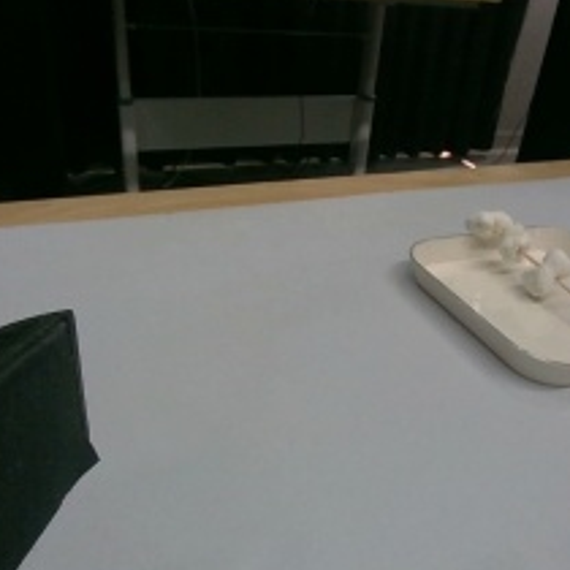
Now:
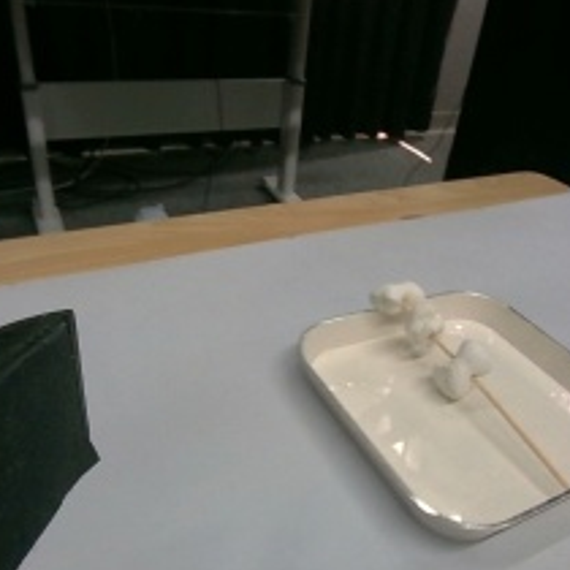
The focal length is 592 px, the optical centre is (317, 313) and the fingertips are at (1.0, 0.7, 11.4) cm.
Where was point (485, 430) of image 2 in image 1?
[568, 321]
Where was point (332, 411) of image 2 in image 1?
[440, 299]
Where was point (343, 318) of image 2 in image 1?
[443, 241]
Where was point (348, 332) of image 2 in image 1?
[448, 251]
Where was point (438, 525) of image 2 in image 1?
[535, 369]
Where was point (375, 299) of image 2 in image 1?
[471, 224]
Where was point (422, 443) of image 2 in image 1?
[515, 326]
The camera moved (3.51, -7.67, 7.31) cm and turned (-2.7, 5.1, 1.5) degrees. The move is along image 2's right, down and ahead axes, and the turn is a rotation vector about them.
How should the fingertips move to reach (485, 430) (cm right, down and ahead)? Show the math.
Match in image 1: (568, 321)
Lens distortion: small
Corrected for the turn = (568, 321) rotated by (2.7, -5.1, -1.5) degrees = (508, 288)
Shift in y = 288 − 430 = -142 px
Pixels from centre = 288 − 313 = -25 px
Depth = (focal length × move down − pixels from centre × move ahead) ÷ shift = (592 × (-7.67) − (-25) × 7.31) ÷ (-142) = (-4540.64 − (-182.75)) ÷ (-142) = -4357.89 ÷ (-142) = 30.7 cm
Right of the camera = (x − centre x) × depth ÷ focal length = (485 − 317) × 30.7 ÷ 592 = 8.7 cm
Down from the camera = (y − centre y) × depth ÷ focal length = (430 − 313) × 30.7 ÷ 592 = 6.1 cm
Offset = (right, down, depth) − fingertips = (8.7, 6.1, 30.7) − (1.0, 0.7, 11.4) = (7.7, 5.4, 19.3) cm
Would closing now pinch that exact spot? no
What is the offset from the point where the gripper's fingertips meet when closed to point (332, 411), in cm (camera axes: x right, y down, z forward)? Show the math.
Match in image 1: (440, 299)
Lens distortion: small
Corrected for the turn = (440, 299) rotated by (2.7, -5.1, -1.5) degrees = (385, 269)
Shift in y = 269 − 411 = -142 px
Pixels from centre = 269 − 313 = -44 px
Depth = (focal length × move down − pixels from centre × move ahead) ÷ shift = (592 × (-7.67) − (-44) × 7.31) ÷ (-142) = (-4540.64 − (-321.64)) ÷ (-142) = -4219 ÷ (-142) = 29.7 cm
Right of the camera = (x − centre x) × depth ÷ focal length = (332 − 317) × 29.7 ÷ 592 = 0.8 cm
Down from the camera = (y − centre y) × depth ÷ focal length = (411 − 313) × 29.7 ÷ 592 = 4.9 cm
Offset = (right, down, depth) − fingertips = (0.8, 4.9, 29.7) − (1.0, 0.7, 11.4) = (-0.2, 4.2, 18.3) cm
Would closing now pinch that exact spot? no
